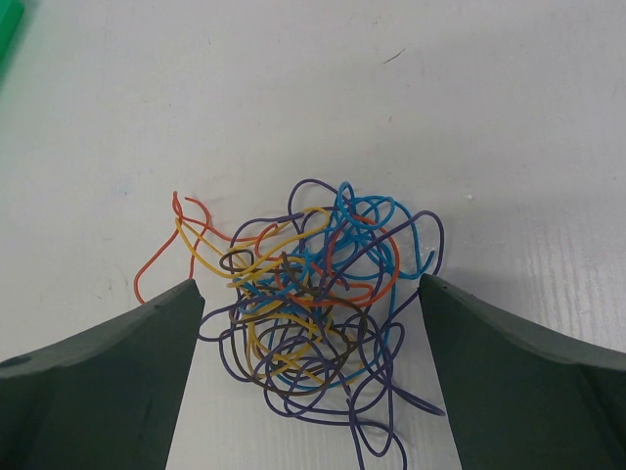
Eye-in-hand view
Question: What is the distance between the camera and the spot at pixel (235, 435)? Report lengths in centimetres. Answer in JSON.
Answer: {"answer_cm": 22.7}

Question: What is the distance between the camera and the spot at pixel (30, 295)? Report lengths in centimetres. Answer in JSON.
Answer: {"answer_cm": 31.1}

Question: What is the distance between the camera and the desk at (293, 78)? Report lengths in centimetres. Answer in JSON.
Answer: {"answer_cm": 23.6}

Question: What is the distance between the camera and the spot at pixel (4, 154)? Report lengths in centimetres. Answer in JSON.
Answer: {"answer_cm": 34.5}

Question: What is the distance between the camera and the spot at pixel (45, 173)? Report lengths in centimetres. Answer in JSON.
Answer: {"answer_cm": 32.0}

Question: What is the distance between the camera and the spot at pixel (255, 432)? Report lengths in centimetres. Answer in JSON.
Answer: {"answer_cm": 22.2}

Question: Give me the depth of the spot at pixel (498, 309). Report lengths in centimetres. Answer in JSON.
Answer: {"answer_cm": 10.7}

Question: Let me know the depth of the spot at pixel (522, 98). Report lengths in centimetres. Answer in JSON.
Answer: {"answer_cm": 18.5}

